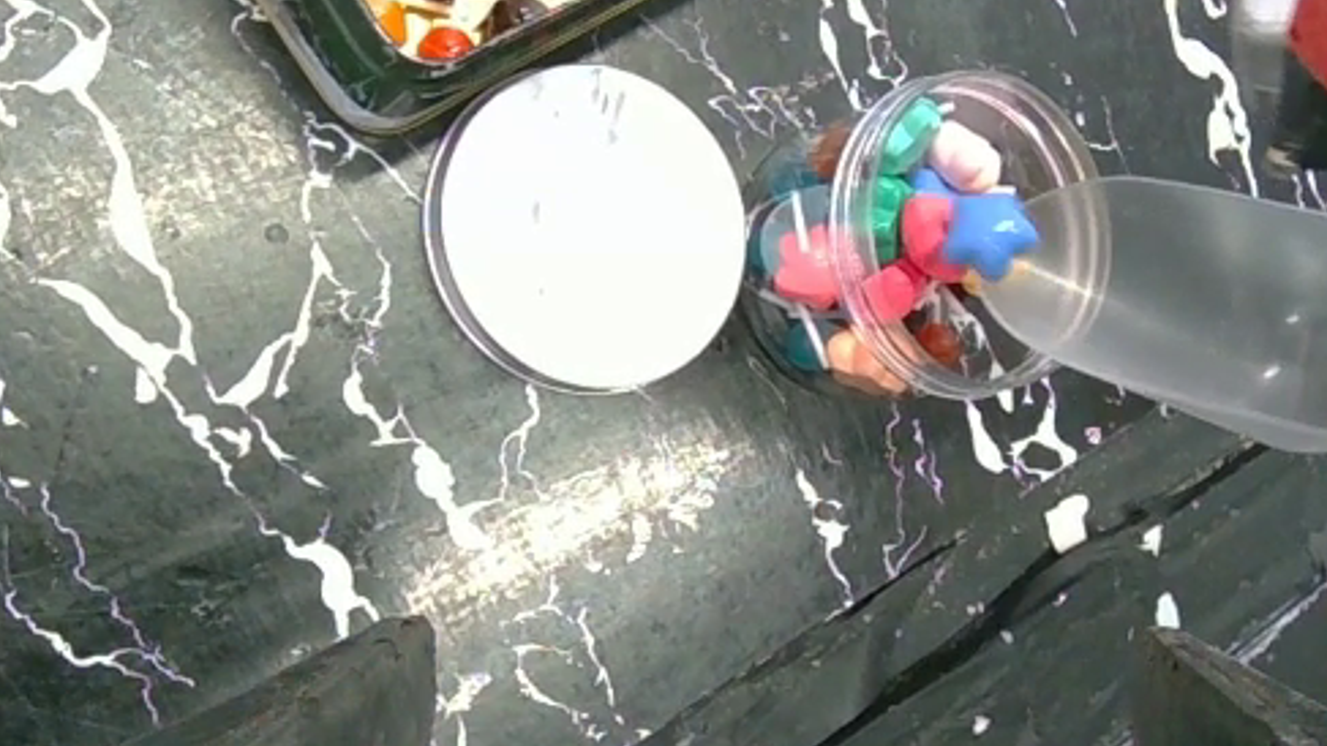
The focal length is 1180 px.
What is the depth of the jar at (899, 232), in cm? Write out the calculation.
True span ≈ 9.6 cm
Edges: (747, 228), (1104, 239)
Apparent span = sqrt((1104 - 747)^2 + (239 - 228)^2) = 357 px
Depth = focal length * true span / apparent span = 1180 * 9.6 / 357 = 31.7 cm
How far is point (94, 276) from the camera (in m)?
0.254
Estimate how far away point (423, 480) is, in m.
0.292
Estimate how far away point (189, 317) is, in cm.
26.4
